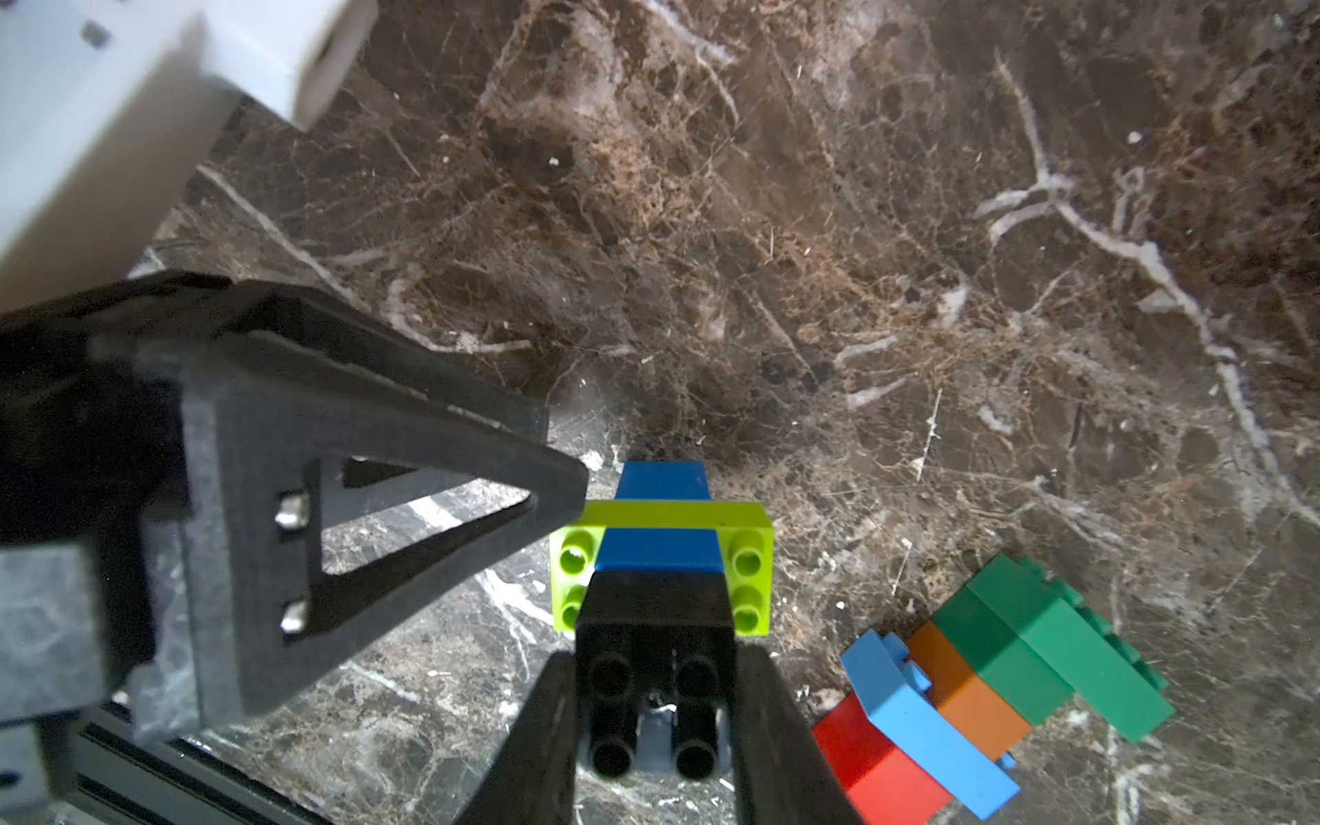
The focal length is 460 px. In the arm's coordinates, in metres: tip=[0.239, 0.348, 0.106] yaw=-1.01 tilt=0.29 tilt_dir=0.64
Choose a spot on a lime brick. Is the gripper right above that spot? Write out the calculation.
Lime brick: pixel (670, 515)
Where the gripper would land: (661, 673)
Gap right in the image: about 0.002 m
Gap up in the image: about 0.014 m
Image right, in the arm's axes = (cos(yaw), sin(yaw)) = (cos(-1.01), sin(-1.01)) = (0.532, -0.847)
Image up, in the arm's axes = (-sin(yaw), cos(yaw)) = (0.847, 0.532)
Move = gap right * image right + gap up * image up = 0.002 * (0.532, -0.847) + 0.014 * (0.847, 0.532) = (0.013, 0.006) m
Target = tip + move = (0.239, 0.348) + (0.013, 0.006) = (0.252, 0.354) m
Length of the move = sqrt(0.013^2 + 0.006^2) = 0.014 m
Lined up (within 0.02 m)? 0.014 < 0.02, so yes
